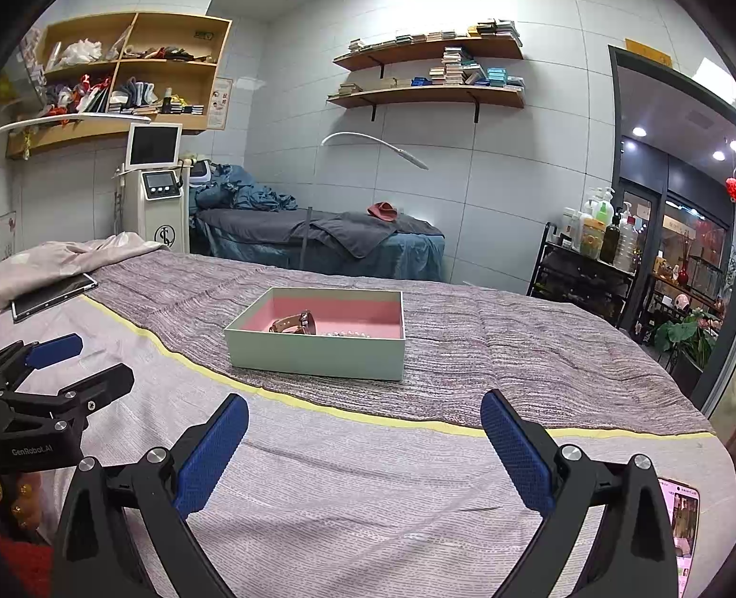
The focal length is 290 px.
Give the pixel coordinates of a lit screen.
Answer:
(681, 527)

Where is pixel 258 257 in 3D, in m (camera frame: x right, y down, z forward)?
(-0.523, -0.201, 1.318)

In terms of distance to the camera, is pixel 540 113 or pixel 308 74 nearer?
pixel 540 113

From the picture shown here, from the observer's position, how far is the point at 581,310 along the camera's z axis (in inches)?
19.07

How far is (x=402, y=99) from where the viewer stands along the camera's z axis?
1383mm

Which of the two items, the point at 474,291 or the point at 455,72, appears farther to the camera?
the point at 455,72

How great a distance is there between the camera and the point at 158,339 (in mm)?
313

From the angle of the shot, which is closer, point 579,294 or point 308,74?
point 579,294

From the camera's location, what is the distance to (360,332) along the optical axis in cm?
39.7

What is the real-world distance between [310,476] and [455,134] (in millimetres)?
1600

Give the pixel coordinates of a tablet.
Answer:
(51, 295)

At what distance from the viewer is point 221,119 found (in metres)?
2.178

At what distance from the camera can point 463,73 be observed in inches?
40.97

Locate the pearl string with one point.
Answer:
(347,333)

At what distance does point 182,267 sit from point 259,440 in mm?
565

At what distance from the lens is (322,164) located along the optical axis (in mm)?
1928

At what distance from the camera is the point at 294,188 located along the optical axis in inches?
84.55

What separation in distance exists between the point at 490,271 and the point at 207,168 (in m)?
2.285

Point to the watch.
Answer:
(294, 323)

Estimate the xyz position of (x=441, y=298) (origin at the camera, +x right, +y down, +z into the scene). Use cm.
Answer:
(13.1, -0.1, 50.8)

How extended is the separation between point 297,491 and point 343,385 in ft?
0.440
